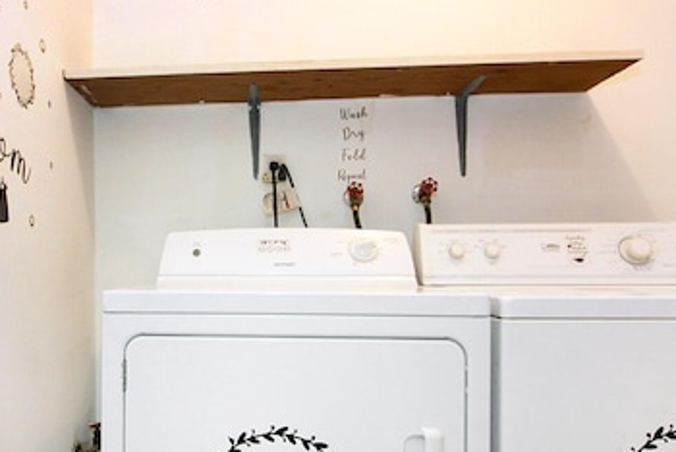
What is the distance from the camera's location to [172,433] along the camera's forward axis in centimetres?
85

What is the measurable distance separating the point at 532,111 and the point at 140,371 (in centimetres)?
151

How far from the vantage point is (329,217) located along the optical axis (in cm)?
171

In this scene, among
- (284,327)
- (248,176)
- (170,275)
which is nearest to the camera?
(284,327)

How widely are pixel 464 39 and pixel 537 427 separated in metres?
1.30

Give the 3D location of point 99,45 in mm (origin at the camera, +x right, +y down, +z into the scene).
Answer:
(-816, -607, 1657)

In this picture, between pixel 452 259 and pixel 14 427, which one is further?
pixel 452 259

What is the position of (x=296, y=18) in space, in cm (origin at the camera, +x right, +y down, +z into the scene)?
(-16, -67, 176)

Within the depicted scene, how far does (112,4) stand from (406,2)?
0.97 m

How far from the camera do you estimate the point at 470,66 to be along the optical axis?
1545 millimetres

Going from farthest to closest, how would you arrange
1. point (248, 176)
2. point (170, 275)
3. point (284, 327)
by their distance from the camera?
1. point (248, 176)
2. point (170, 275)
3. point (284, 327)

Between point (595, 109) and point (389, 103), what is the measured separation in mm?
653

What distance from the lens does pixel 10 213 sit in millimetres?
1038

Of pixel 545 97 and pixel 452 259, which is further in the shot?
pixel 545 97

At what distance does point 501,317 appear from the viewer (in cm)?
96

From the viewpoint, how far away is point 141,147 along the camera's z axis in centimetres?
165

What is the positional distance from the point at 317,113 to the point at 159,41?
0.58 m

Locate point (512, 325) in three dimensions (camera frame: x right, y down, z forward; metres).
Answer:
(0.29, 0.18, 0.95)

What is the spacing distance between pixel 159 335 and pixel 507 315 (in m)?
0.62

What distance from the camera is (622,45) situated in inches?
74.5

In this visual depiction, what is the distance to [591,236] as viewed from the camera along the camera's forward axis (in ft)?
4.92

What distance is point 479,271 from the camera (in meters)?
1.43

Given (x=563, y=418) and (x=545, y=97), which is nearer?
(x=563, y=418)
